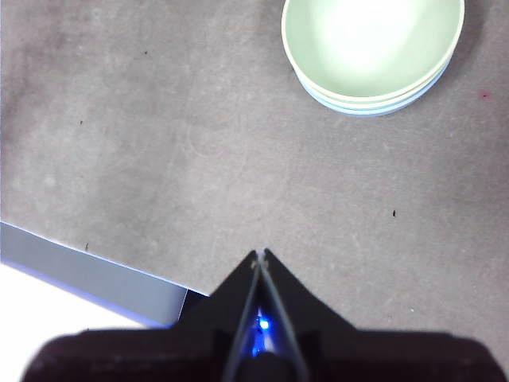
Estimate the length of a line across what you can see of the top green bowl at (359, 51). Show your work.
Physical span ~ 12.7 cm
Opposite edges: (285, 50), (452, 50)
Span in the image = 452 - 285 = 167 px
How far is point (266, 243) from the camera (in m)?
0.37
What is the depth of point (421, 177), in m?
0.33
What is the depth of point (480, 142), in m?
0.32
